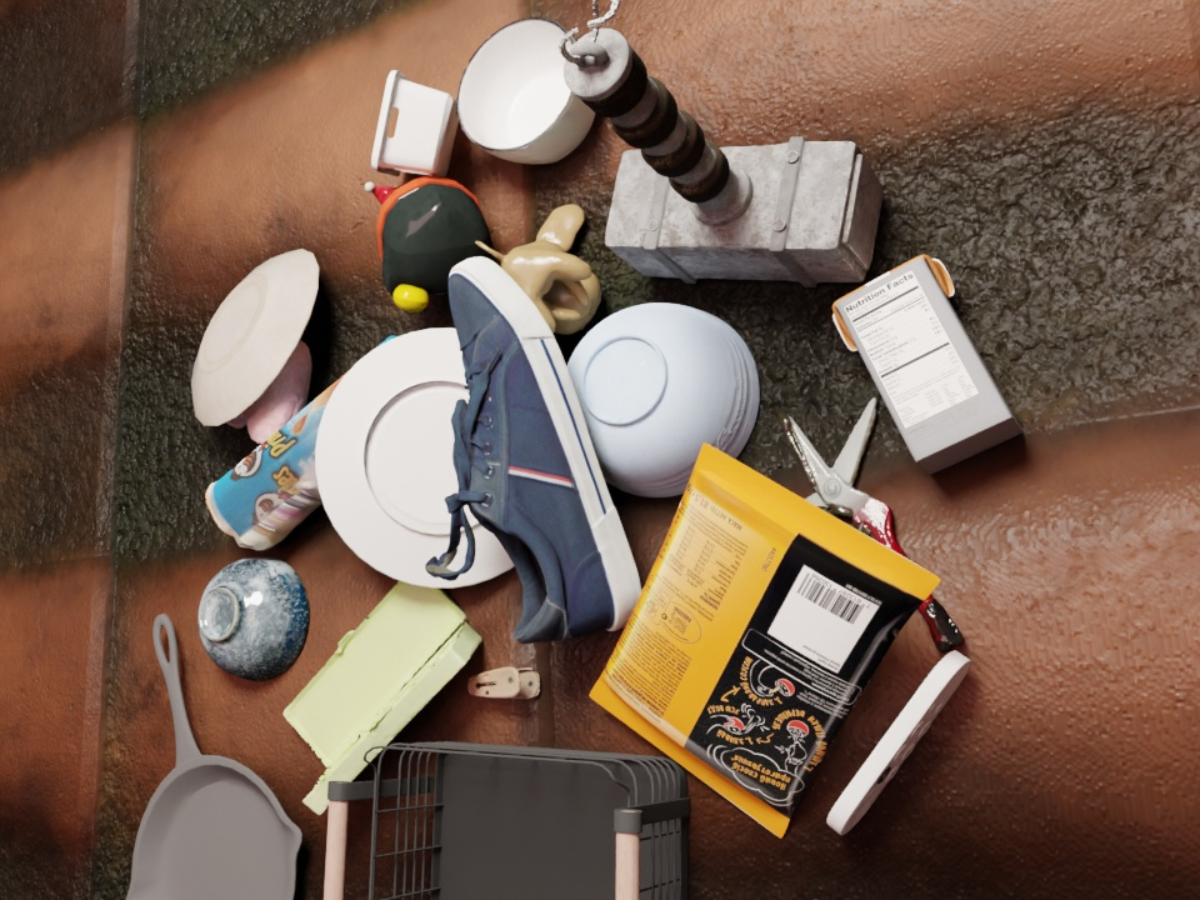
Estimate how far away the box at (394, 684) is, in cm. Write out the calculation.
Edge pixels: (471, 626), (302, 801)
Physical size: about 19.8 cm
Size in the image = sqrt((471 - 302)^2 + (801 - 626)^2) = 243 px
Focal length: about 1150 px
Depth = focal length * physical size / size in the image = 1150 * 19.8 / 243 = 93.7 cm
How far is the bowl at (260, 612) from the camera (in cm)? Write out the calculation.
Edge pixels: (253, 557), (253, 681)
Physical size: about 11.1 cm
Size in the image = 681 - 557 = 124 px
Depth = focal length * physical size / size in the image = 1150 * 11.1 / 124 = 102.9 cm
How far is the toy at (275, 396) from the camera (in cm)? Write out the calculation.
Edge pixels: (305, 342), (230, 427)
Physical size: about 10.6 cm
Size in the image = sqrt((305 - 230)^2 + (427 - 342)^2) = 113 px
Depth = focal length * physical size / size in the image = 1150 * 10.6 / 113 = 107.9 cm
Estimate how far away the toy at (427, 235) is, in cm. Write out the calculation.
Edge pixels: (420, 176), (420, 311)
Physical size: about 11.5 cm
Size in the image = 311 - 176 = 135 px
Depth = focal length * physical size / size in the image = 1150 * 11.5 / 135 = 98.0 cm
